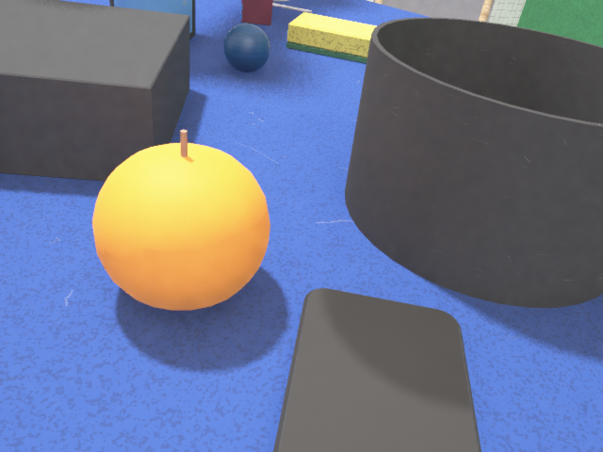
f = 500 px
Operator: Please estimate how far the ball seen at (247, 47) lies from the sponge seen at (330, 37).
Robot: 13.0 cm
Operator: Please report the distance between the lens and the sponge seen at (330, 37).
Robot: 53.9 cm
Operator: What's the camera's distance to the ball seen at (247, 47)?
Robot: 44.6 cm
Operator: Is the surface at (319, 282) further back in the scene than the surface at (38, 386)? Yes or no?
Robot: Yes
